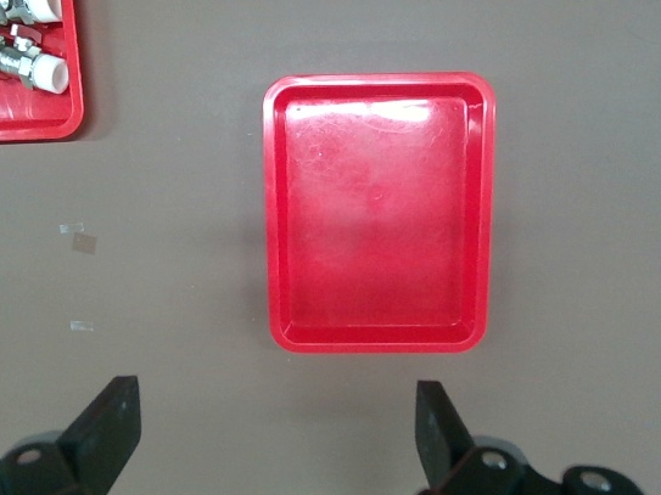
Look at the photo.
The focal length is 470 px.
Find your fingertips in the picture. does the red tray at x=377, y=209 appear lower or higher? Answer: higher
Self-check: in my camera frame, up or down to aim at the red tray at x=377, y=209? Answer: up
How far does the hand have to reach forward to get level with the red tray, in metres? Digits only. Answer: 0.418
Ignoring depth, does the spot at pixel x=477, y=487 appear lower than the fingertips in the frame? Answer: yes
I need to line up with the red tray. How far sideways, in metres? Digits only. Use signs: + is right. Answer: +0.094
